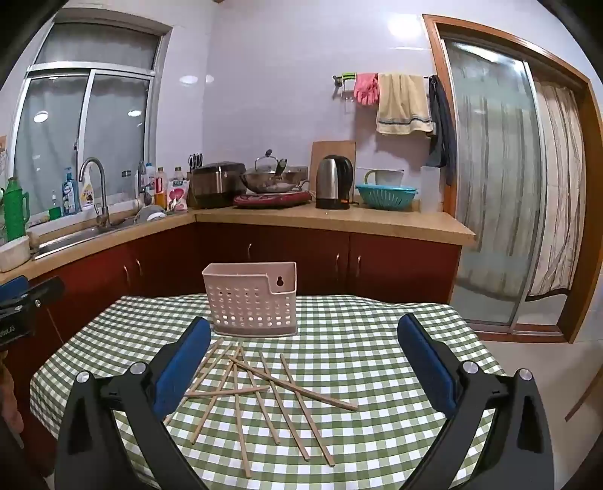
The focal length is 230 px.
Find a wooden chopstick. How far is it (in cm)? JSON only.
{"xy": [304, 409], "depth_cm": 28.9}
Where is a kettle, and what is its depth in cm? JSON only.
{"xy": [335, 170], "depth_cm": 91.5}
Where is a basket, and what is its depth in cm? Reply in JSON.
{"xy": [252, 296], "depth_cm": 43.7}
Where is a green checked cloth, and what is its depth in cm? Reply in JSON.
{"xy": [344, 352], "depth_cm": 41.8}
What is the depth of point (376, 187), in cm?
92.3
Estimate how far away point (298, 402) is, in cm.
30.7
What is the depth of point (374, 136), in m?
1.111
